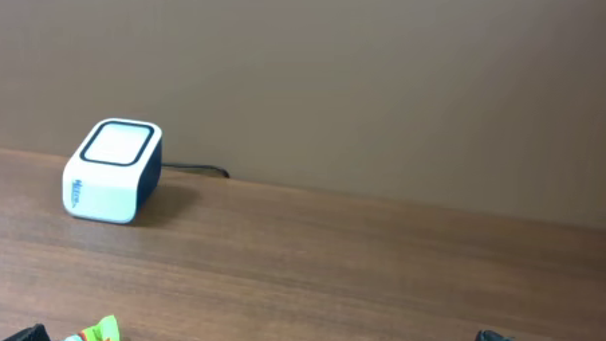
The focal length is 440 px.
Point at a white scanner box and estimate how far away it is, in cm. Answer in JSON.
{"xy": [110, 177], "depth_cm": 48.5}
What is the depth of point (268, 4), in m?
0.53
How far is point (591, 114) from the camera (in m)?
0.53
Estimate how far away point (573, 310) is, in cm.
42.4
